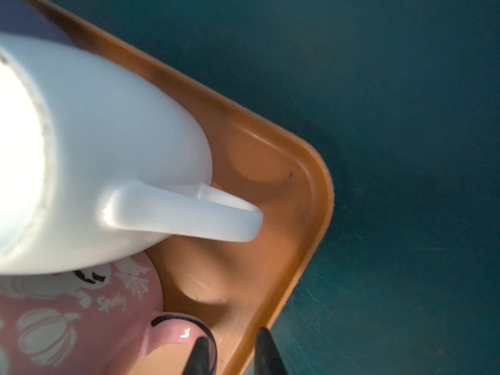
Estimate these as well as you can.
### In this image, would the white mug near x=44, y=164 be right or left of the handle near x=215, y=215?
left

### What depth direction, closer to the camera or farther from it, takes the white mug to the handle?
farther

